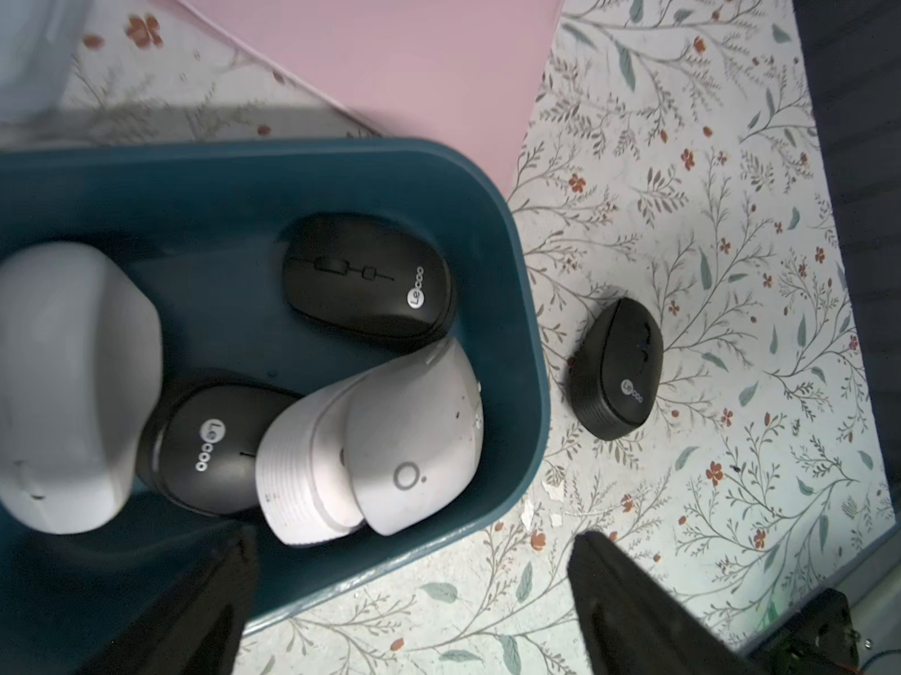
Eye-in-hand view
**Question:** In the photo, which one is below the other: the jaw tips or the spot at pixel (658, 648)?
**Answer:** The spot at pixel (658, 648)

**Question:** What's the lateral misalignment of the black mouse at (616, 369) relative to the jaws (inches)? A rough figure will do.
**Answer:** 5 in right

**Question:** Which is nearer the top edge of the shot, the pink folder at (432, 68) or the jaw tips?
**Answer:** The pink folder at (432, 68)

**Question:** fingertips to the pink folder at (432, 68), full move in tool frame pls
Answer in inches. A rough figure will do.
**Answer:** 1 in right; 5 in up; 9 in forward

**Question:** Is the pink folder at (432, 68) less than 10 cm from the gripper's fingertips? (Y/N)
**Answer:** N

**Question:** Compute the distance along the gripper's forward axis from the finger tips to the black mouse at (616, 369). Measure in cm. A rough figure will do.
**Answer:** About 15 cm

